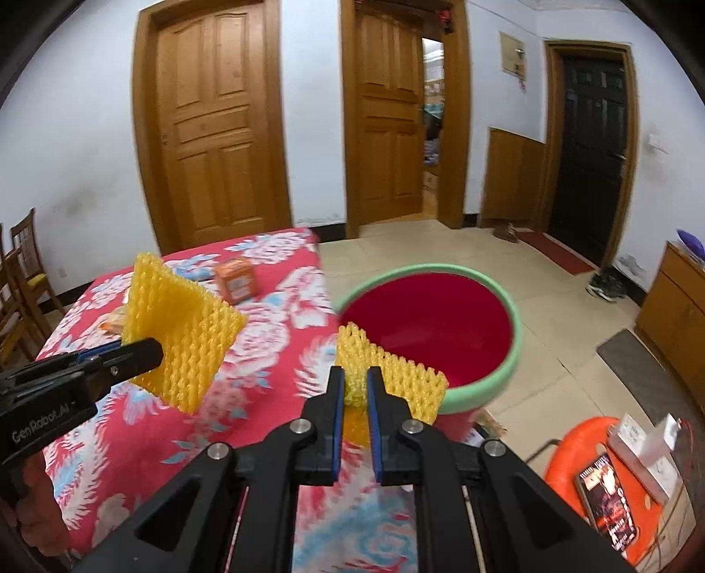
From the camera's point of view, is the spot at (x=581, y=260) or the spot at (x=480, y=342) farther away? The spot at (x=581, y=260).
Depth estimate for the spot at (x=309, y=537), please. Approx. 0.116 meters.
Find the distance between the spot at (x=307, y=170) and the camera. Approx. 1.497 meters.
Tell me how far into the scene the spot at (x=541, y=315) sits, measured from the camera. Approx. 1.111 meters.
